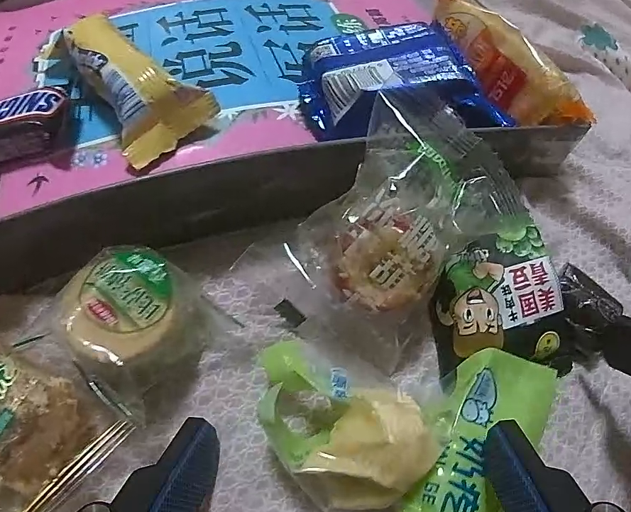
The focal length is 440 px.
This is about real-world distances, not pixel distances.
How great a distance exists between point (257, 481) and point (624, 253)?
18.0 cm

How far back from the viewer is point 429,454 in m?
0.103

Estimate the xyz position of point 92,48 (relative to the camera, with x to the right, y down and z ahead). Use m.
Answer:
(-0.095, -0.090, 0.153)

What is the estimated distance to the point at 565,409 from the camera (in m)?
0.127

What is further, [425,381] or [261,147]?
[261,147]

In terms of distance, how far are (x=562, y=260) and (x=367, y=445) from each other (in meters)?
0.120

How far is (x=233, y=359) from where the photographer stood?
0.415 ft

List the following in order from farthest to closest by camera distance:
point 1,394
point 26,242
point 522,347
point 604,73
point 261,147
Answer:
1. point 604,73
2. point 261,147
3. point 522,347
4. point 26,242
5. point 1,394

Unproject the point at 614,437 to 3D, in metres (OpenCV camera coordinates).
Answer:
(0.108, 0.064, 0.121)

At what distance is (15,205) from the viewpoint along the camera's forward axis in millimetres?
139

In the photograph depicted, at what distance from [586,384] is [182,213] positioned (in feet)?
0.497

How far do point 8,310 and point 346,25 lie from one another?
0.717ft

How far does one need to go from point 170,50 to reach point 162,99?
67 mm

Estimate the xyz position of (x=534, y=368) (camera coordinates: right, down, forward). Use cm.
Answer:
(7.0, 3.5, 12.4)

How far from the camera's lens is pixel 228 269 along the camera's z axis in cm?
14.2

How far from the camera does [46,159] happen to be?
0.500 feet

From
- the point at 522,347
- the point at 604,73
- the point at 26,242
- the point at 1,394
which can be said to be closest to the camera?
the point at 1,394

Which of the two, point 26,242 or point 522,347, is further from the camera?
point 522,347

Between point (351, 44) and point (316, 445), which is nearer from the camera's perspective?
point (316, 445)

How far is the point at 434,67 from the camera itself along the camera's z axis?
0.497 ft

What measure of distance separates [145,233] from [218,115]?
6.7cm

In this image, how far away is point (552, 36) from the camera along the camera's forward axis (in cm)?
27.0

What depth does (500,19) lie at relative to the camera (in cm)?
17.3
